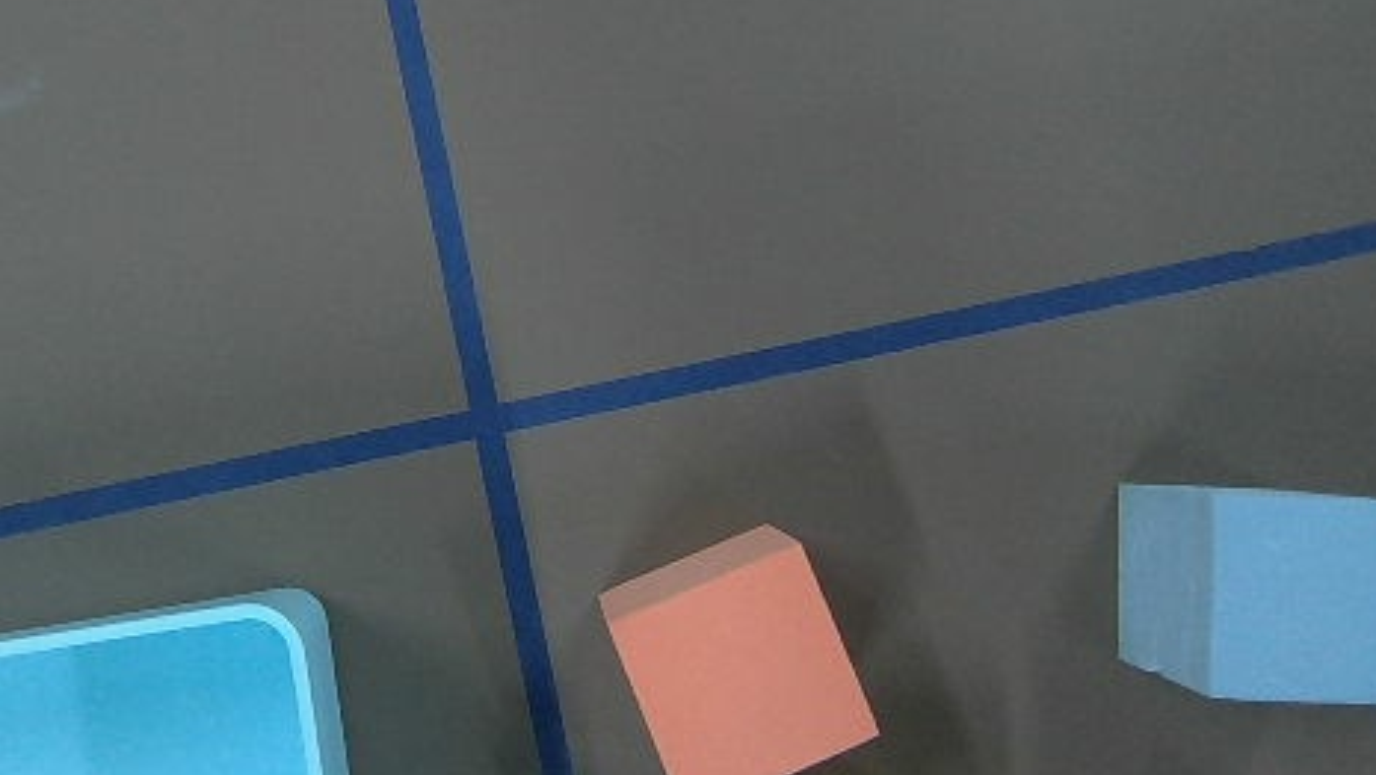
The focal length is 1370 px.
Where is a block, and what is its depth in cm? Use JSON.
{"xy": [732, 646], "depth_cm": 40.3}
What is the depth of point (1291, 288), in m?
0.472
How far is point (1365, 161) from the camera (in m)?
0.475
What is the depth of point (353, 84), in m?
0.477
